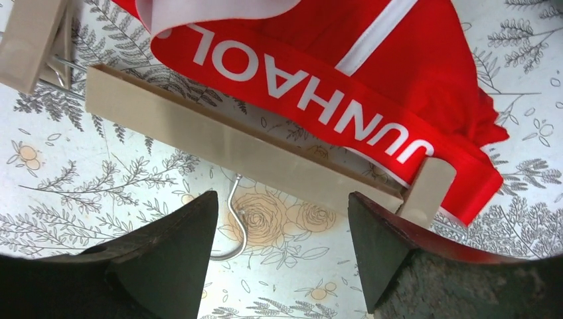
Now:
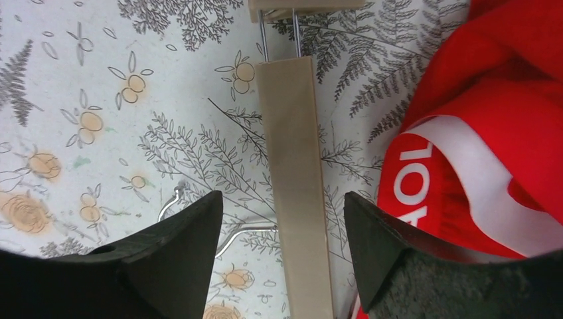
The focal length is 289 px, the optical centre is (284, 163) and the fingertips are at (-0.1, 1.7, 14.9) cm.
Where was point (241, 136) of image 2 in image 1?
[61, 200]
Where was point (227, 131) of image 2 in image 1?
[48, 200]
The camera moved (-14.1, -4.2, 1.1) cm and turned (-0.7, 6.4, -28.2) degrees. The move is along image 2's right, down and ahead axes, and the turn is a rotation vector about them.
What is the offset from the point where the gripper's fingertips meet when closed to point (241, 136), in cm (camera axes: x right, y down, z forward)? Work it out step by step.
Same point in image 1: (61, 200)
Lens distortion: small
Corrected for the turn = (61, 200) rotated by (0.7, -6.4, 28.2) degrees = (16, 71)
Shift in x = 16 − 241 = -225 px
Pixels from centre = 16 − 284 = -268 px
Depth = (focal length × move right − pixels from centre × move ahead) / shift = (289 × (-14.1) − (-268) × 1.1) / (-225) = (-4074.9 − (-294.8)) / (-225) = -3780.1 / (-225) = 16.8 cm
Right of the camera = (x − centre x) × depth / focal length = (241 − 284) × 16.8 / 289 = -2.5 cm
Down from the camera = (y − centre y) × depth / focal length = (136 − 163) × 16.8 / 289 = -1.6 cm
Offset = (right, down, depth) − fingertips = (-2.5, -1.6, 16.8) − (-0.1, 1.7, 14.9) = (-2.4, -3.3, 1.9) cm
Would closing now pinch that exact spot? no
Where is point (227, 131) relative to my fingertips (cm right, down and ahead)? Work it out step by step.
Same point in image 1: (48, 200)
Lens distortion: small
Corrected for the turn = (48, 200) rotated by (0.7, -6.4, 28.2) degrees = (2, 64)
Shift in x = 2 − 227 = -225 px
Pixels from centre = 2 − 284 = -282 px
Depth = (focal length × move right − pixels from centre × move ahead) / shift = (289 × (-14.1) − (-282) × 1.1) / (-225) = (-4074.9 − (-310.2)) / (-225) = -3764.7 / (-225) = 16.7 cm
Right of the camera = (x − centre x) × depth / focal length = (227 − 284) × 16.7 / 289 = -3.3 cm
Down from the camera = (y − centre y) × depth / focal length = (131 − 163) × 16.7 / 289 = -1.8 cm
Offset = (right, down, depth) − fingertips = (-3.3, -1.8, 16.7) − (-0.1, 1.7, 14.9) = (-3.2, -3.5, 1.8) cm
Would closing now pinch that exact spot? no
